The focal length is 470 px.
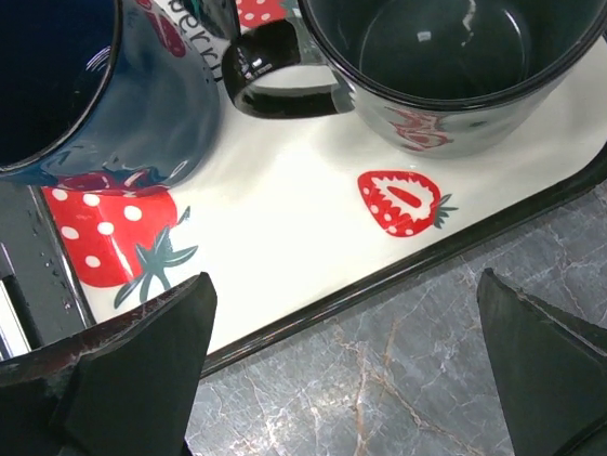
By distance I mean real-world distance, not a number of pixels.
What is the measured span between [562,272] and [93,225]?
0.728ft

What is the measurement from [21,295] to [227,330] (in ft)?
0.39

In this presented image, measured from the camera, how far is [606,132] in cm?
17.9

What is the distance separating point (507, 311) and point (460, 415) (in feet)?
0.34

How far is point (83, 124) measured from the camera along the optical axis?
14.9cm

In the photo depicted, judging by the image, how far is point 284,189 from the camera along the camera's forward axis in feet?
0.73

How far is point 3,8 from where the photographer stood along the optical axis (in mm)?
191

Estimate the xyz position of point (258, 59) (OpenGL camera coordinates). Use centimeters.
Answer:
(-1.4, 5.2, -14.6)

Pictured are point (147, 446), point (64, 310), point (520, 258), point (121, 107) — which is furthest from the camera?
point (64, 310)

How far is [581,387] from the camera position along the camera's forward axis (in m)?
0.08

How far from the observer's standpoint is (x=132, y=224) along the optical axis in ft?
0.79

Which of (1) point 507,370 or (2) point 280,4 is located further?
(2) point 280,4

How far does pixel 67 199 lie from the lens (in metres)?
0.24

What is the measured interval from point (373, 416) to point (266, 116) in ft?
0.46

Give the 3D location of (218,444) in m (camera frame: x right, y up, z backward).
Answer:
(-0.040, -0.103, -0.227)

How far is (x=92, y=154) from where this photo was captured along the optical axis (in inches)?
6.47

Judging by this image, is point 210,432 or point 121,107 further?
point 210,432

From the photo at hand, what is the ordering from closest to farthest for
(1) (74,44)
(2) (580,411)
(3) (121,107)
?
1. (2) (580,411)
2. (3) (121,107)
3. (1) (74,44)

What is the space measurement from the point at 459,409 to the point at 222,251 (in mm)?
131

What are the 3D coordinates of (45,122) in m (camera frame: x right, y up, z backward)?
(-0.115, 0.047, -0.223)

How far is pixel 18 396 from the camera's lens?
0.07 meters

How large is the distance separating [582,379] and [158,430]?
90 millimetres

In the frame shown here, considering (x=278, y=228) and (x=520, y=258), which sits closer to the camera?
(x=520, y=258)
